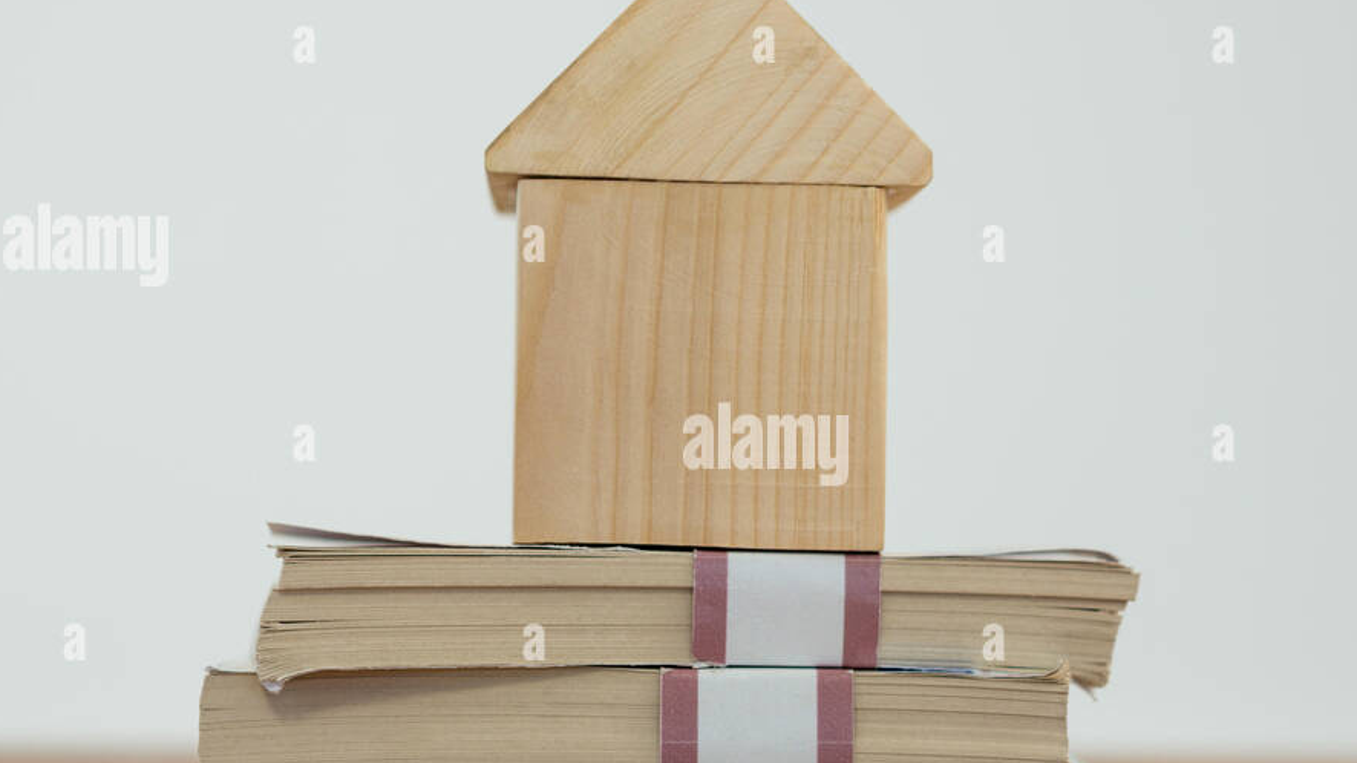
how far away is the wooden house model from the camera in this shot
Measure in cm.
40.2
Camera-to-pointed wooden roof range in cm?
40.2
